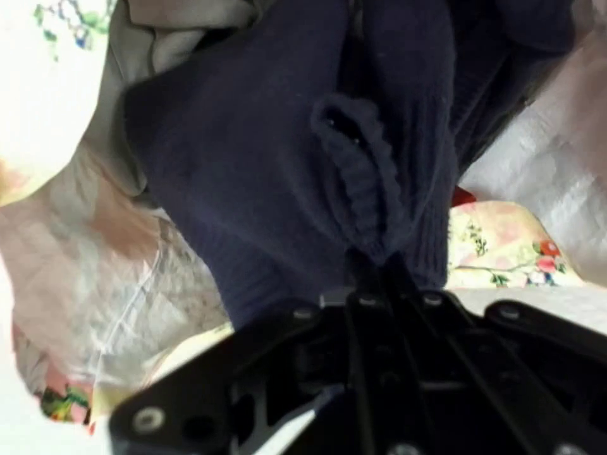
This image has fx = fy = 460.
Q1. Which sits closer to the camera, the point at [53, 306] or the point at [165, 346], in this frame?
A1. The point at [53, 306] is nearer.

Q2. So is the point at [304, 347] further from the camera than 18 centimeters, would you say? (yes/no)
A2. no

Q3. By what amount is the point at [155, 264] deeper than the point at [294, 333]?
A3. Something like 27.2 centimeters.

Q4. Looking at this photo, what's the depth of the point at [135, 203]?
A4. Depth: 39.0 centimeters.

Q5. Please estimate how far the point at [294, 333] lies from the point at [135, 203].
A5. It comes to 31.5 centimeters.

